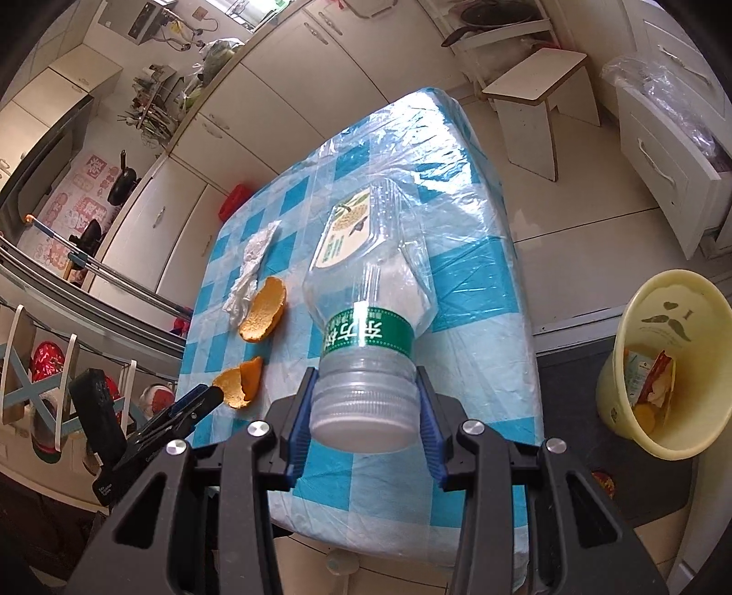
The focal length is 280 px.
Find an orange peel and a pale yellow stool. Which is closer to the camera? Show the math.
Orange peel: at (268, 304), depth ~ 27.3 cm
Pale yellow stool: at (522, 104), depth ~ 45.5 cm
Depths: 27.3 < 45.5
Answer: orange peel
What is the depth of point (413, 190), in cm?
23.5
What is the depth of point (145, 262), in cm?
105.8
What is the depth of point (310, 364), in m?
0.223
